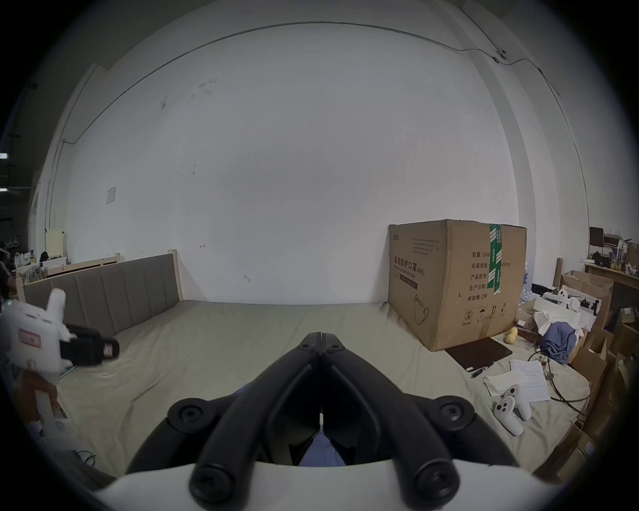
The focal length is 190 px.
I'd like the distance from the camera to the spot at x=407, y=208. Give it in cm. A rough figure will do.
112 centimeters from the camera.
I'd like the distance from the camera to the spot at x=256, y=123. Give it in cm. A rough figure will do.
108 centimeters from the camera.
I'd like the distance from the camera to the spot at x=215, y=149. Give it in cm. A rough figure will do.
110 centimeters from the camera.
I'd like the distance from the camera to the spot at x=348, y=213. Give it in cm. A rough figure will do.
114 centimeters from the camera.
